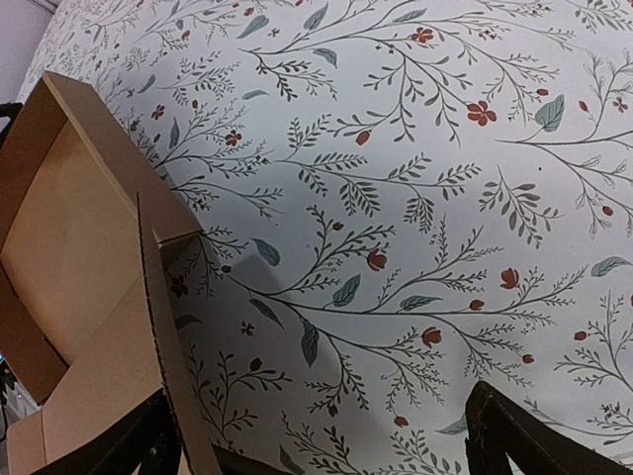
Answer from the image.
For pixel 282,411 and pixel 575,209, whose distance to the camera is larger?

Pixel 282,411.

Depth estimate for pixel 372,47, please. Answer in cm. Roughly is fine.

22 centimetres.

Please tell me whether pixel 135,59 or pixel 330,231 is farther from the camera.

Pixel 135,59.

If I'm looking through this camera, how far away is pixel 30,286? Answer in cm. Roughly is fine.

28 centimetres.

